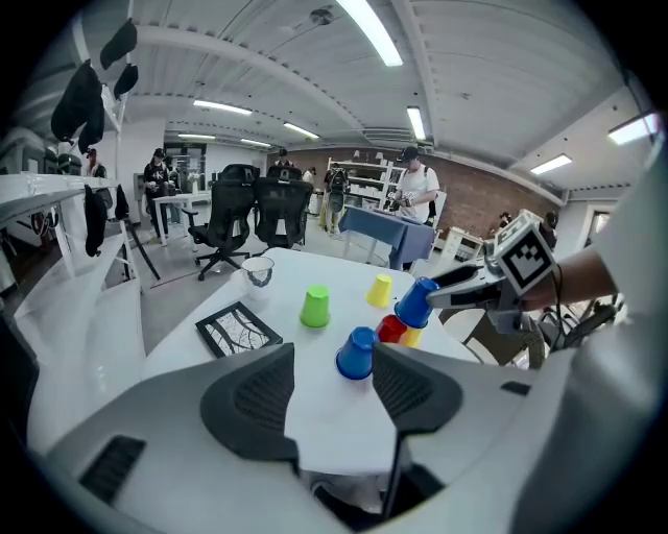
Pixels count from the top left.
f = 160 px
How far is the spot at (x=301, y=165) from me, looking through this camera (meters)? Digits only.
5.47
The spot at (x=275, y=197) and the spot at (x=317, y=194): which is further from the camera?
spot at (x=317, y=194)
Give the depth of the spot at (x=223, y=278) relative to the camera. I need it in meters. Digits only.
1.45
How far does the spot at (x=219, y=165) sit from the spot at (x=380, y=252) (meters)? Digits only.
6.69
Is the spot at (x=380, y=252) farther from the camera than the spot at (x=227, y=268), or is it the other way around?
spot at (x=380, y=252)
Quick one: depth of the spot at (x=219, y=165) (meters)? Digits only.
4.71
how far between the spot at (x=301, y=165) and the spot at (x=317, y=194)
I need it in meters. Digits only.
1.55
